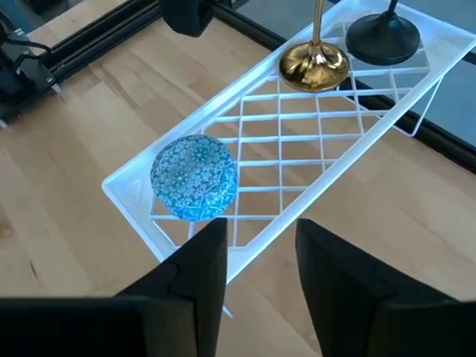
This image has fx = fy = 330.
If the camera pans steadily, which direction, right or left, keeps the black candlestick in view the longest?
[a] left
[b] right
Answer: [b] right
Would turning the camera to the left make the black candlestick drift toward the edge of the frame?
[a] no
[b] yes
Answer: [b] yes
Would the right arm have the shorter reach to the gold holder at (314,63), if arms stood at the photo's left and right edges?
[a] yes
[b] no
Answer: [a] yes
